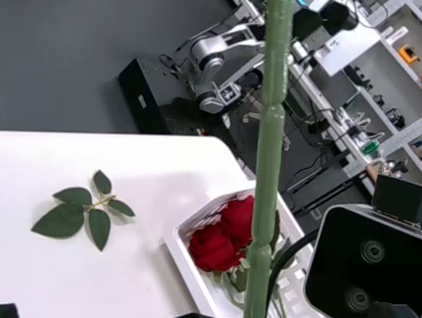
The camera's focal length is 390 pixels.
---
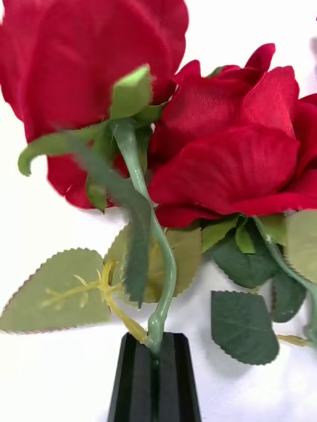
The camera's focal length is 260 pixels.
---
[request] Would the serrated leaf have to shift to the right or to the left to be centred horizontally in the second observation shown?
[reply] left
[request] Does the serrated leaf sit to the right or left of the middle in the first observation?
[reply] left
